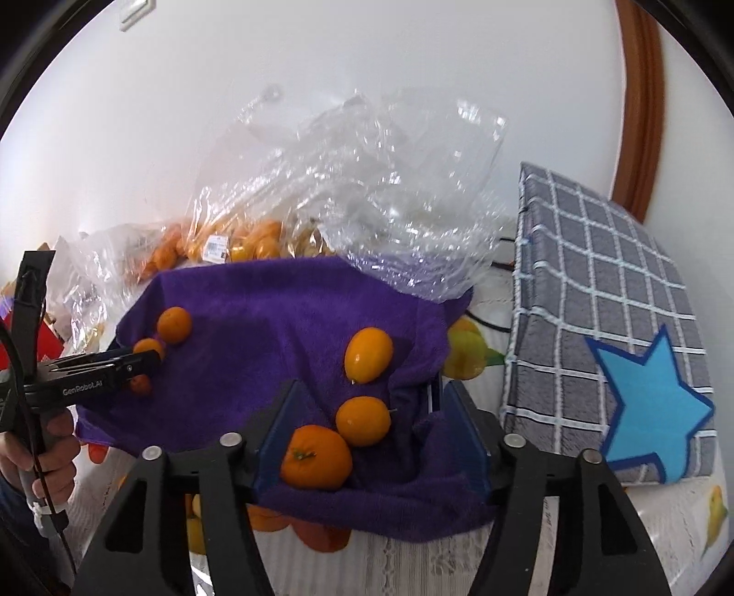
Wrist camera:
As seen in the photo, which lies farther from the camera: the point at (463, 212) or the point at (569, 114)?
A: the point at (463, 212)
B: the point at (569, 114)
B
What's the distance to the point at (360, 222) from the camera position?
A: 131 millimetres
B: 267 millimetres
B
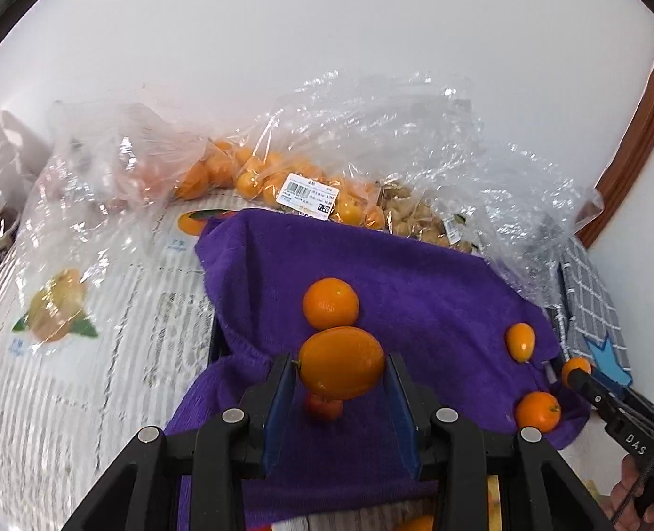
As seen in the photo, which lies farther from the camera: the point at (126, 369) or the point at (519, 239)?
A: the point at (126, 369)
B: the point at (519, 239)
B
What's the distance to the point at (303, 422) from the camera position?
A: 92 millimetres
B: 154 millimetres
B
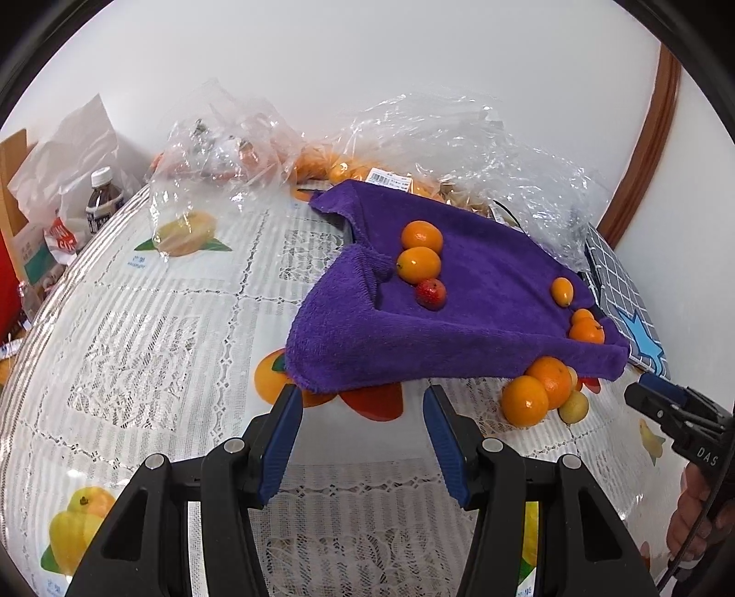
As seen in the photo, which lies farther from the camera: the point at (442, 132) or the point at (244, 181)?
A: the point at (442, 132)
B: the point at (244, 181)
A
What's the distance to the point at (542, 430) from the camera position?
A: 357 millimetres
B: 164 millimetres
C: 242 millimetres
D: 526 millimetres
B
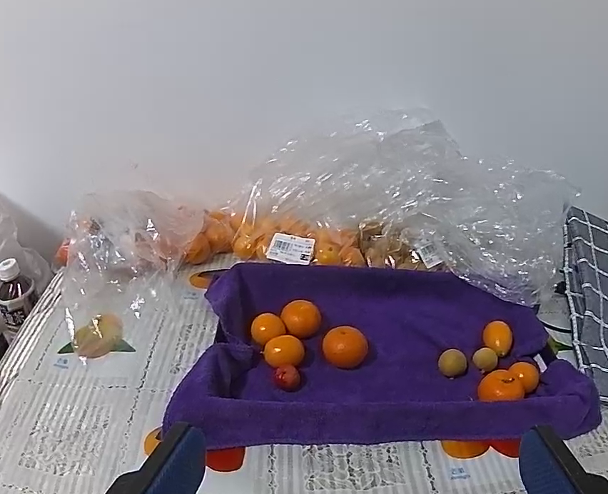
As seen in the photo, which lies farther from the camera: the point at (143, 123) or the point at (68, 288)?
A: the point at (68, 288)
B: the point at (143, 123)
B
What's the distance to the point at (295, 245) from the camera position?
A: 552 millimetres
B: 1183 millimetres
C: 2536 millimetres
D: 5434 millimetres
A
